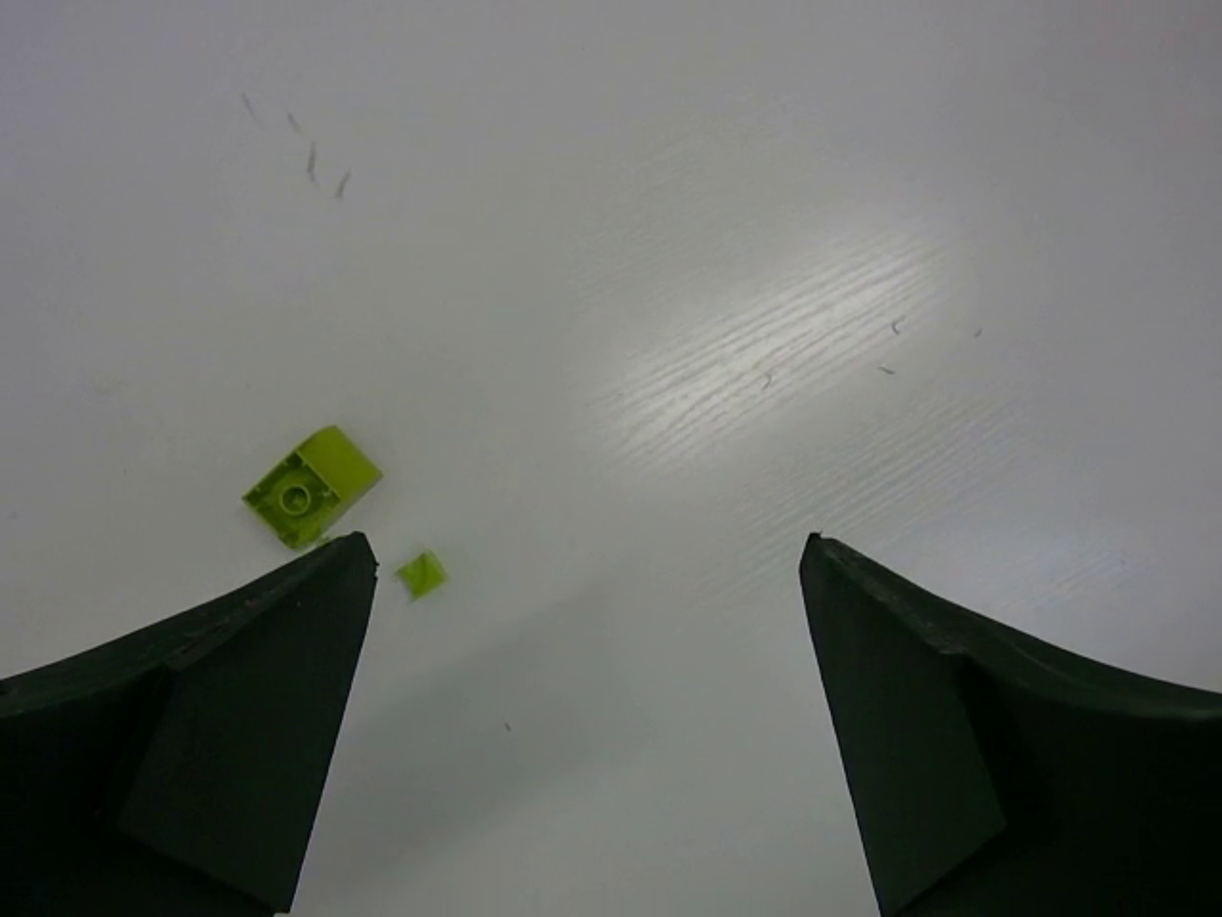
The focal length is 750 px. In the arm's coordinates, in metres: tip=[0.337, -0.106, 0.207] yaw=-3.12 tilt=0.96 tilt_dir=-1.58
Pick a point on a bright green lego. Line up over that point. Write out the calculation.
Bright green lego: at (325, 476)
Where the gripper would land: (580, 539)
Gap right in the image: about -0.109 m
Gap up in the image: about 0.027 m
Image right, in the arm's axes = (cos(yaw), sin(yaw)) = (cos(-3.12), sin(-3.12)) = (-1.000, -0.022)
Image up, in the arm's axes = (-sin(yaw), cos(yaw)) = (0.022, -1.000)
Move = gap right * image right + gap up * image up = -0.109 * (-1.000, -0.022) + 0.027 * (0.022, -1.000) = (0.110, -0.025) m
New position = tip + move = (0.337, -0.106) + (0.110, -0.025) = (0.447, -0.131) m
Length of the move = sqrt(0.110^2 + (-0.025)^2) = 0.113 m
Already lined up (within 0.02 m)? 0.113 >= 0.02, so no
